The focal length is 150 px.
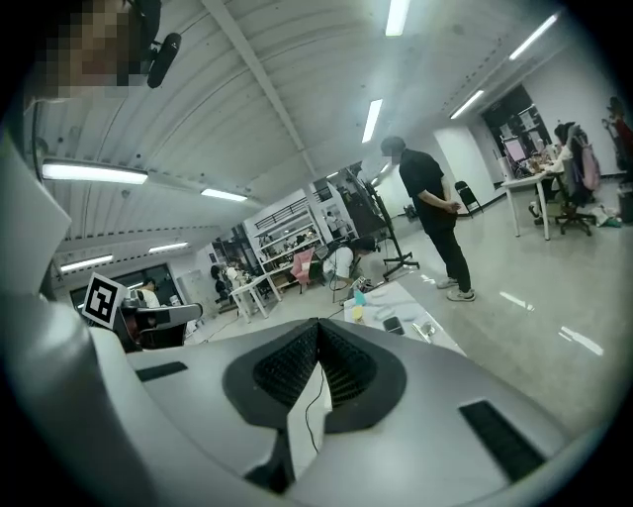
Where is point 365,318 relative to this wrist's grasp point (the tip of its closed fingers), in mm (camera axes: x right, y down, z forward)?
(319, 422, 829)

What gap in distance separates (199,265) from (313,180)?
540.7 centimetres

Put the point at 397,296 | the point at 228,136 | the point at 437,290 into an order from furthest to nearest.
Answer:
1. the point at 228,136
2. the point at 437,290
3. the point at 397,296

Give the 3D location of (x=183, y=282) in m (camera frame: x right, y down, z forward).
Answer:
(-4.626, 1.171, 3.990)

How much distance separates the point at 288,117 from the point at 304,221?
2883 mm

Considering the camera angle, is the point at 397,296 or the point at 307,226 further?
the point at 307,226

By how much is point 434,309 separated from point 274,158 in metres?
3.486

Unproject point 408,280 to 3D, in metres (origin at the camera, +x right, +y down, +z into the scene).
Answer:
(1.237, 0.448, 1.862)

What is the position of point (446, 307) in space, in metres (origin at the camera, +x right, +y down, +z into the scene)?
(1.171, 0.545, 1.079)

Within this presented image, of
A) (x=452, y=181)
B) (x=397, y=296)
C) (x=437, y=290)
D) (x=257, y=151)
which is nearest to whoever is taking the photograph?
(x=397, y=296)

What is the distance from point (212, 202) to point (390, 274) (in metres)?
4.135

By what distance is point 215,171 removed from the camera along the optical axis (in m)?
2.186

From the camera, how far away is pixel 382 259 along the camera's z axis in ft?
10.406

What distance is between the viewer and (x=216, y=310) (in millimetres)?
4898

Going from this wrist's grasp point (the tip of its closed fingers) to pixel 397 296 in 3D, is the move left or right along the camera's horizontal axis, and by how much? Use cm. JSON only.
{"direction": "right", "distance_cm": 57.1}

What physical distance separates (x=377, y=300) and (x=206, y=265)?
6.644 m

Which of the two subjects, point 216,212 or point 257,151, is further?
point 216,212

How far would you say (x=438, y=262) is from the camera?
6.063 feet

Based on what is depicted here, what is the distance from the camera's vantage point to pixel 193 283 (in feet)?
14.325

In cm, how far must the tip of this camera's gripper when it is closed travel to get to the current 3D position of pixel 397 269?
247.4

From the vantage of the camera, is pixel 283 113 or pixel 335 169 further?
pixel 335 169

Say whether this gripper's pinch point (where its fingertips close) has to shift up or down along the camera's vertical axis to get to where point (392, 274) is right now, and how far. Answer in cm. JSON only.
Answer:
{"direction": "down", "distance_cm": 38.0}

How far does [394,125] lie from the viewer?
2790 mm

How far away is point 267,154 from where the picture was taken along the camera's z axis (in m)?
2.491

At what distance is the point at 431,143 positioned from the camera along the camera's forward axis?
9.472 ft

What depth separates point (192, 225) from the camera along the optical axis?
351.3 centimetres

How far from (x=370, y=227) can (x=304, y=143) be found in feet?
13.837
